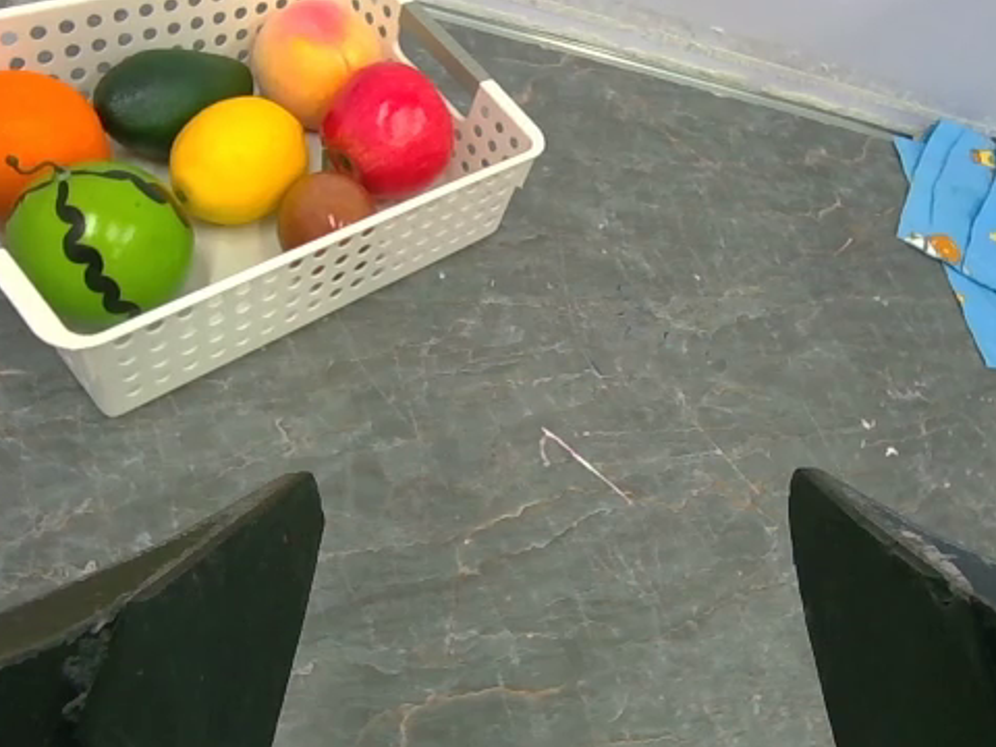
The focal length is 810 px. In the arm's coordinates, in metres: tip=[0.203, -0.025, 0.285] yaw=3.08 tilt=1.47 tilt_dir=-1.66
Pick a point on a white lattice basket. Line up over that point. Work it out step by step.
White lattice basket: pixel (252, 293)
Spot straight below the gripper: (368, 739)
Offset right in the image ≈ -0.088 m
Offset up in the image ≈ 0.189 m
Image right, in the arm's axes = (cos(yaw), sin(yaw)) = (cos(3.08), sin(3.08)) = (-0.998, 0.062)
Image up, in the arm's axes = (-sin(yaw), cos(yaw)) = (-0.062, -0.998)
Move = offset right × image right + offset up × image up = -0.088 × (-0.998, 0.062) + 0.189 × (-0.062, -0.998) = (0.076, -0.194) m
Goal = tip + move = (0.203, -0.025) + (0.076, -0.194) = (0.279, -0.219) m
Length of the move = √(0.076² + (-0.194)²) = 0.208 m
Lined up already (within 0.02 m)? 0.208 ≥ 0.02, so no
